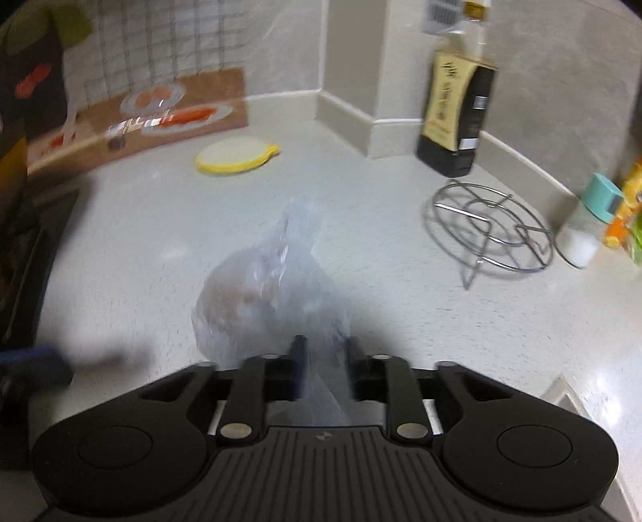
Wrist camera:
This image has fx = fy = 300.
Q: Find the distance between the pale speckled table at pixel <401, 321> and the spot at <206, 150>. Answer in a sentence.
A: From the pale speckled table at pixel <401, 321> to the spot at <206, 150> it is 36.2 cm.
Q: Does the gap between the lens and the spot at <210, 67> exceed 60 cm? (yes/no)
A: No.
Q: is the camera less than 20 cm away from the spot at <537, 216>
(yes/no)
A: No.
